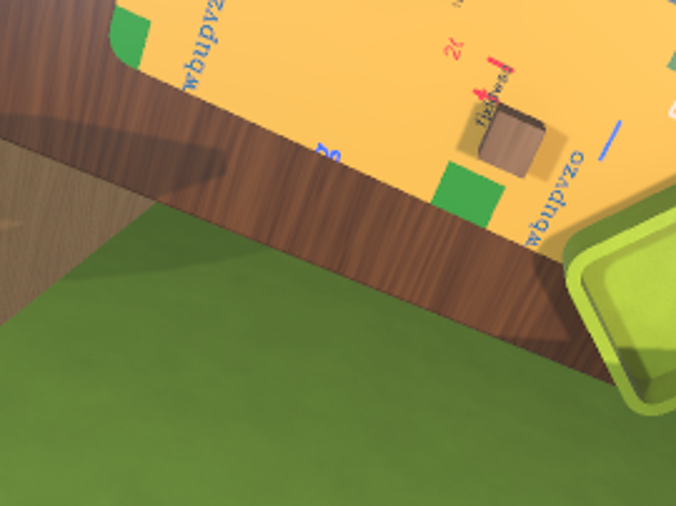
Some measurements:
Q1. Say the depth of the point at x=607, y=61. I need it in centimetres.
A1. 36.3 centimetres

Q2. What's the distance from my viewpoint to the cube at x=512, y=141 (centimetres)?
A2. 36.0 centimetres

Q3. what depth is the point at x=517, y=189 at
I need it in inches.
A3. 15.2 inches

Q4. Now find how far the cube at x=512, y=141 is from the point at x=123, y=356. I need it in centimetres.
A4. 63.2 centimetres

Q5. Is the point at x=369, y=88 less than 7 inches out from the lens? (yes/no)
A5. No

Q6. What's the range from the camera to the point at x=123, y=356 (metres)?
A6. 0.906 metres

